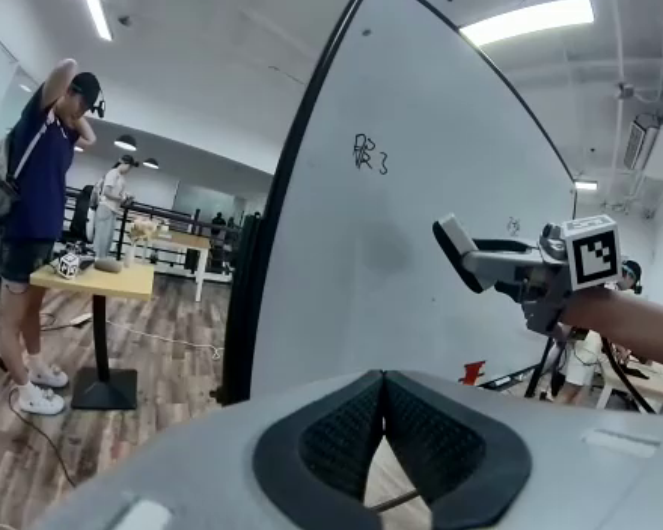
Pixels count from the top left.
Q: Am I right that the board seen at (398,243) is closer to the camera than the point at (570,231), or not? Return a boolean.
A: False
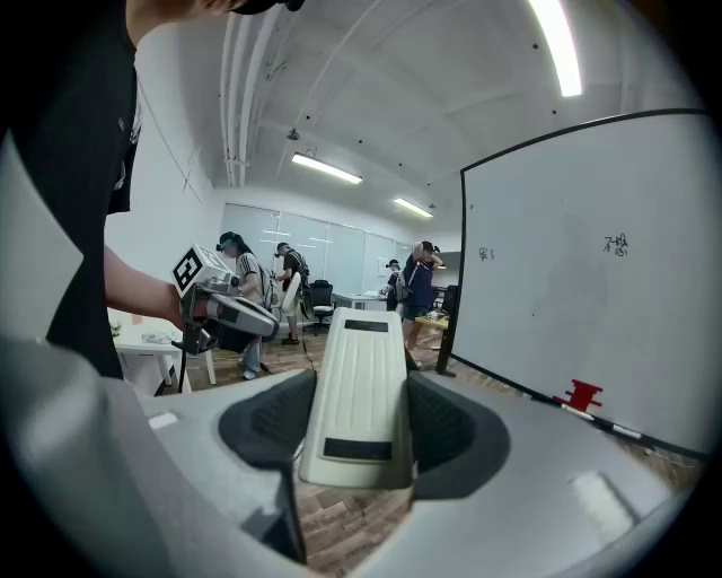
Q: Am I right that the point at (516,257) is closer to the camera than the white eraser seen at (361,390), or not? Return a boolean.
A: False
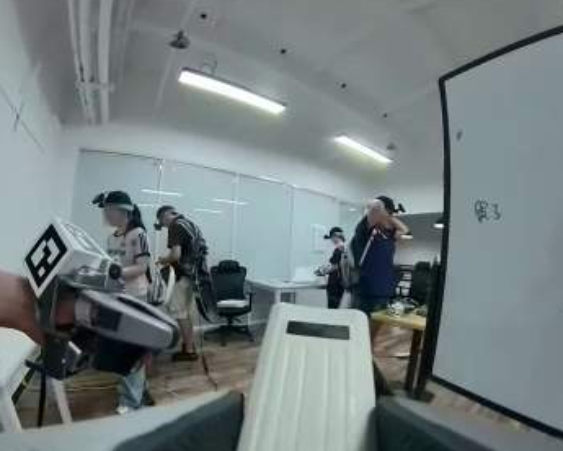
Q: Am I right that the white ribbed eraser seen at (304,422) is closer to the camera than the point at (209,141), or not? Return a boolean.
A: True
